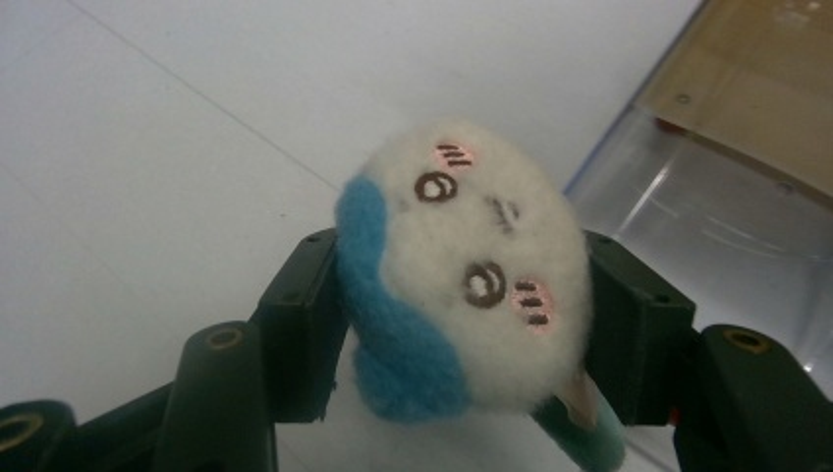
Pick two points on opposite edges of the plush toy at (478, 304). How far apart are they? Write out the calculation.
True size ≈ 4.0 cm
Edge pixels: (354, 328), (590, 283)
Apparent size = √((590 − 354)² + (328 − 283)²) = 240 px
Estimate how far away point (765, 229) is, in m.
0.176
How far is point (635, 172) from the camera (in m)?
0.190
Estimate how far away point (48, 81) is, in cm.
23.8
